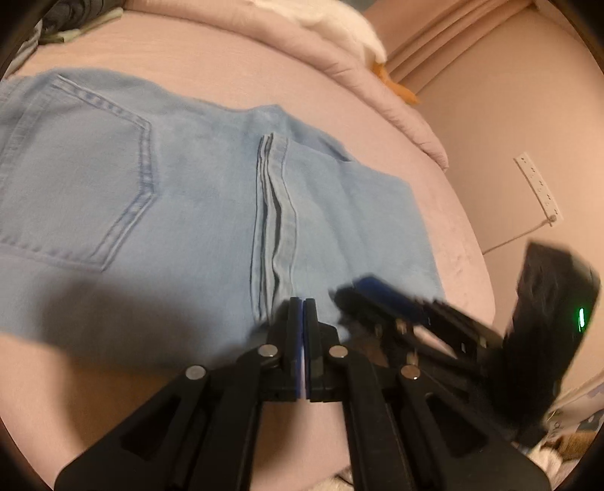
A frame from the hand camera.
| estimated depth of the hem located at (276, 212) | 14.4 cm |
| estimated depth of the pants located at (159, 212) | 10.1 cm |
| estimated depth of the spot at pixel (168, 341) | 8.3 cm |
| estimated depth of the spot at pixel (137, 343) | 7.4 cm |
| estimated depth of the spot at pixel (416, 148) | 61.2 cm |
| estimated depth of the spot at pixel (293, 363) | 7.3 cm |
